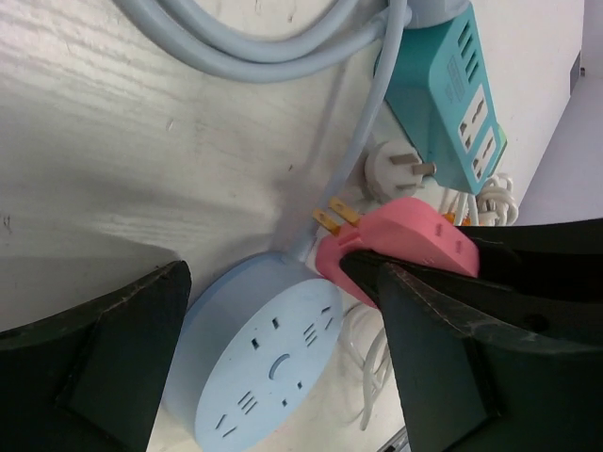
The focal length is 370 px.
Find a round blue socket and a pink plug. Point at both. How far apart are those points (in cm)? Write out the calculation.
Round blue socket: pixel (259, 372), depth ≈ 17.1 cm
Pink plug: pixel (400, 240), depth ≈ 14.8 cm
Offset across the image ≈ 8.5 cm
Depth offset = 17.1 - 14.8 = 2.3 cm
Straight-line distance = √(offset across the image² + depth offset²) = √(8.5² + 2.3²) = 8.8 cm
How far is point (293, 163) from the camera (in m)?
0.177
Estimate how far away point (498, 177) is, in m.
0.418
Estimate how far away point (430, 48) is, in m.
0.177
